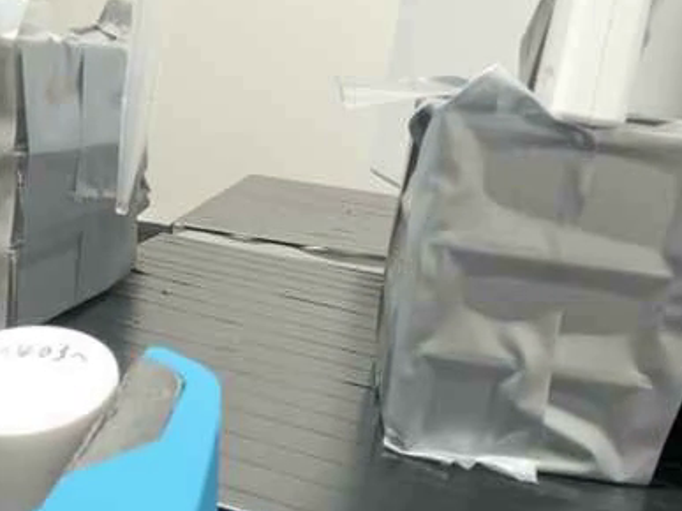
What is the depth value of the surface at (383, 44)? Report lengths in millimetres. Roughly 1136 millimetres.
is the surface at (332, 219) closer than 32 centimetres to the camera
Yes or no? No.
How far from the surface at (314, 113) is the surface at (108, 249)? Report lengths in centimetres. Roughly 86.0 centimetres.
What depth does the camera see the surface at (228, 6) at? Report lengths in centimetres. Roughly 116.5 centimetres.
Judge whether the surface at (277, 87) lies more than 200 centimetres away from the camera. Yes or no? No.
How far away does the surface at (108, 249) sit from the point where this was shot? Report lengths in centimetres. Roughly 34.7 centimetres.
